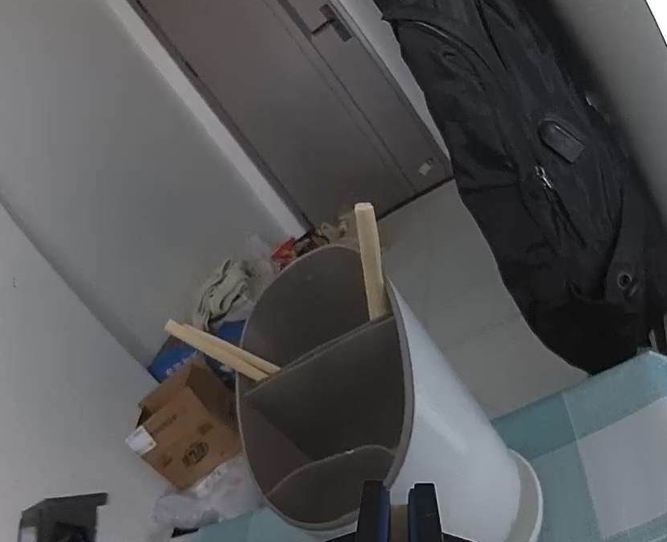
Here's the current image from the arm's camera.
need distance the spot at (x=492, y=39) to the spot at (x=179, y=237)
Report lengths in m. It comes to 1.721 m.
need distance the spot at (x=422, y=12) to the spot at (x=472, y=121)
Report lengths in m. It comes to 0.104 m.
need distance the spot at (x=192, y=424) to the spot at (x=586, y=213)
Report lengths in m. It comes to 1.041 m.
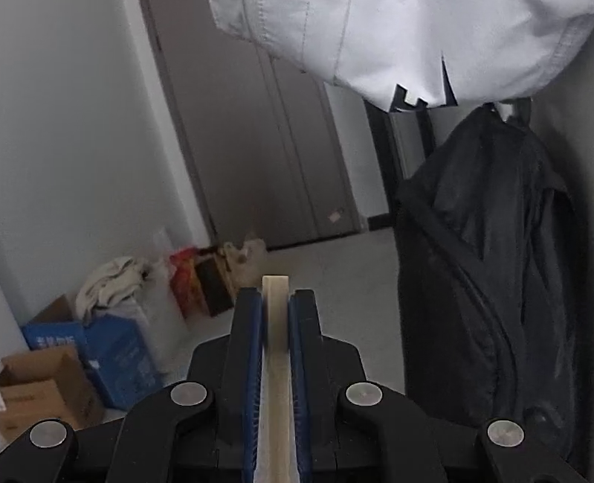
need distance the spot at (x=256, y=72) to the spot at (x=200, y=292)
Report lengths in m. It comes to 1.134 m.
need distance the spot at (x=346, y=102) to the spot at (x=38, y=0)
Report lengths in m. It comes to 1.505 m.
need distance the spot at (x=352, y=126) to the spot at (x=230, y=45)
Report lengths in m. It comes to 0.753 m.
